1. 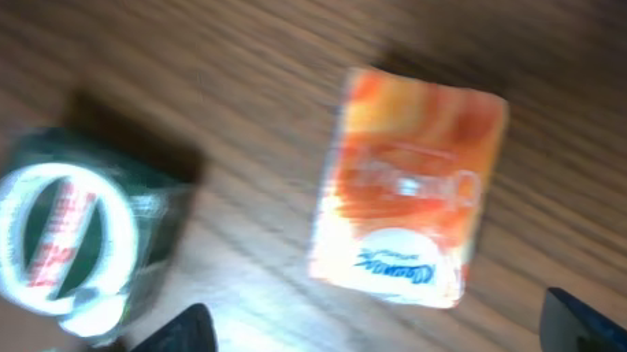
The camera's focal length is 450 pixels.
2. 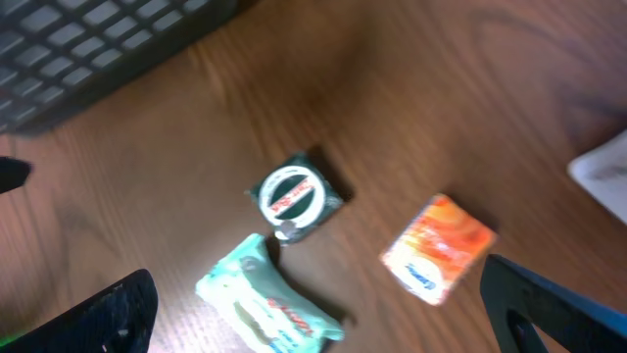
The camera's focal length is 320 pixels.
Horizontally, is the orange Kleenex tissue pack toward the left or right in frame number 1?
right
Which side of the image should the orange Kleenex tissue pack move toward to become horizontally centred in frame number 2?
left
